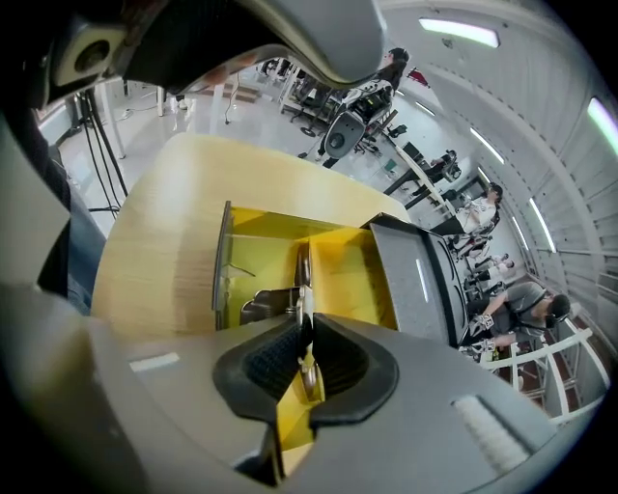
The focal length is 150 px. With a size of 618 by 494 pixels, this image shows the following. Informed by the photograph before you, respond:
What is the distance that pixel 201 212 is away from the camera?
19.41 inches

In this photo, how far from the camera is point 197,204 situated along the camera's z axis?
1.638 ft

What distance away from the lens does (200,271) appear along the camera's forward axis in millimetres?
411

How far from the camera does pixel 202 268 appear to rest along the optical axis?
418mm

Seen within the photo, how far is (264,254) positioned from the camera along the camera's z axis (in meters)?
0.549

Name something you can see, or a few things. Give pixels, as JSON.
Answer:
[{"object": "yellow box", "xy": [343, 265]}]
